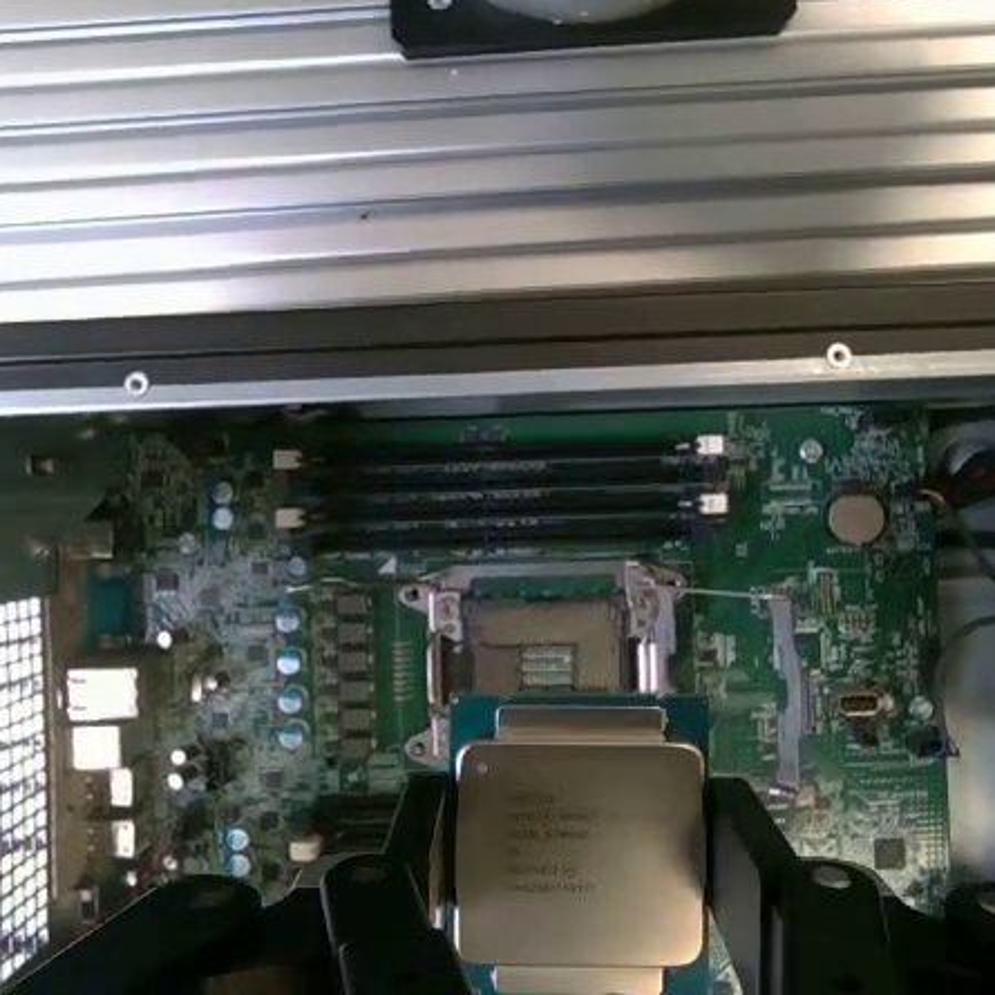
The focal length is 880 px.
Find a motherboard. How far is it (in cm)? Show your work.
Pixel: (325, 575)
Opposite edges: (146, 659), (935, 655)
Size in the image = √((935 - 146)² + (659 - 655)²) = 789 px
True size ≈ 28.5 cm
Depth = focal length · true size / size in the image = 880 · 28.5 / 789 = 31.8 cm
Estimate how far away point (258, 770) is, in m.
0.322
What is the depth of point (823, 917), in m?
0.089
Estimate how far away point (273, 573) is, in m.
0.324
